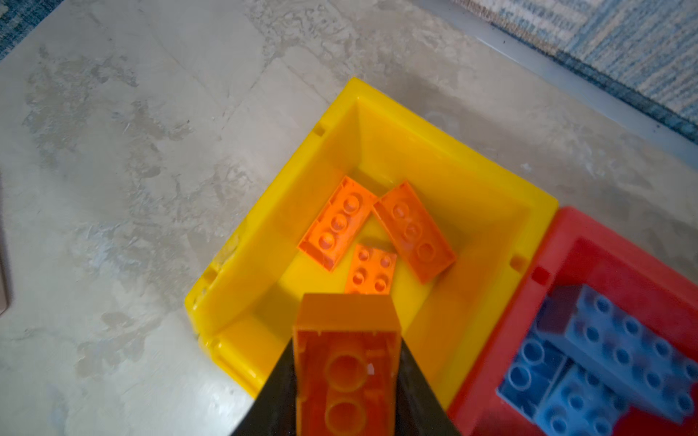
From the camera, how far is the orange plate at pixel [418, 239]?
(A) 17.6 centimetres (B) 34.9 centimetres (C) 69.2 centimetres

A

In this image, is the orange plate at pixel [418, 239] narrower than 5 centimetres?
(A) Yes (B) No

A

